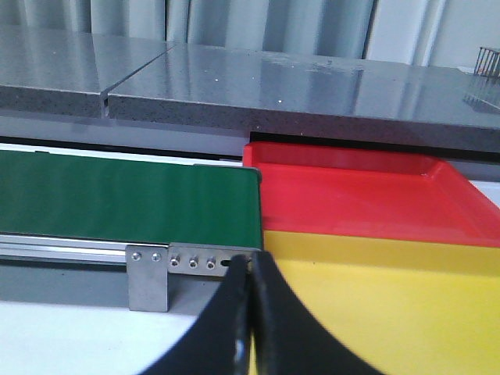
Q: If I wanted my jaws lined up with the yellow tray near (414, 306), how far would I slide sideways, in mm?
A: right: 151
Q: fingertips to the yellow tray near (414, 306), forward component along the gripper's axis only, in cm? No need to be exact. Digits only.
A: 20
